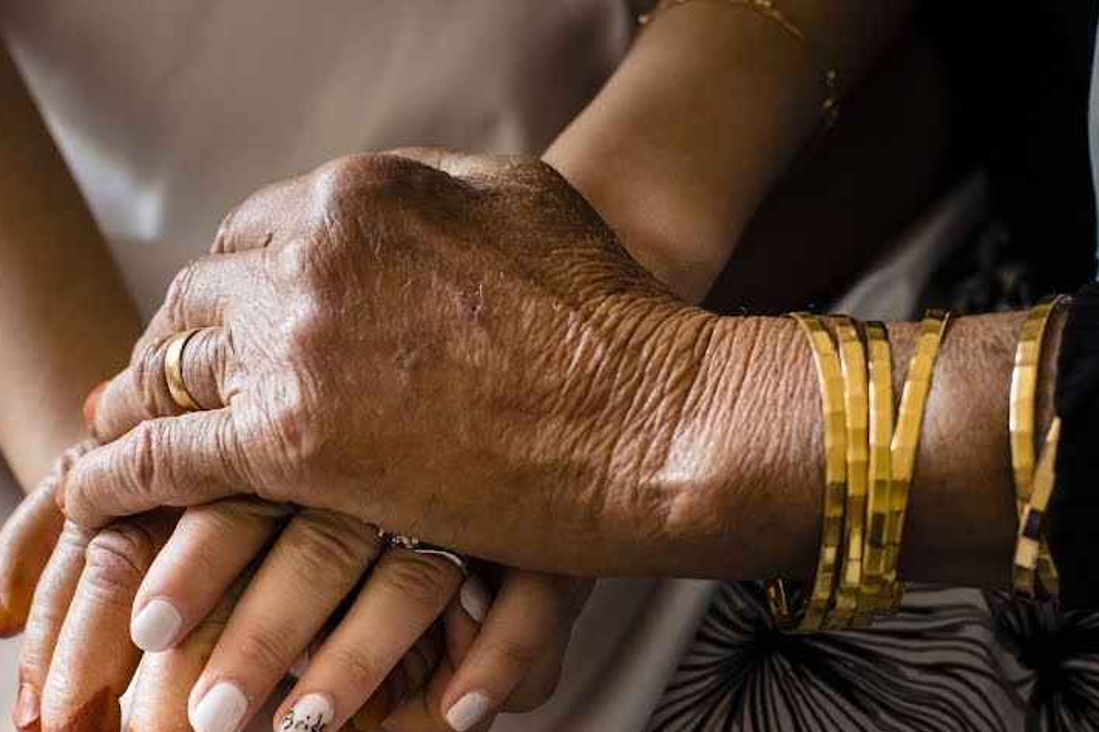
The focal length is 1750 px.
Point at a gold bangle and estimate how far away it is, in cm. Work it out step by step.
Location: (832, 482)
Endpoints: (811, 630), (823, 325)
Size in the image = √((823 - 811)² + (630 - 325)²) = 305 px
Physical size ≈ 5.7 cm
Distance = focal length · physical size / size in the image = 1750 · 5.7 / 305 = 32.7 cm
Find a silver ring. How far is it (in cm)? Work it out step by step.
Location: (423, 549)
Endpoints: (372, 525), (470, 567)
Size in the image = √((470 - 372)² + (567 - 525)²) = 107 px
Physical size ≈ 2.2 cm
Distance = focal length · physical size / size in the image = 1750 · 2.2 / 107 = 36.0 cm
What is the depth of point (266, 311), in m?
0.356
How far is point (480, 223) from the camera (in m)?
0.358
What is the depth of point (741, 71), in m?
0.448
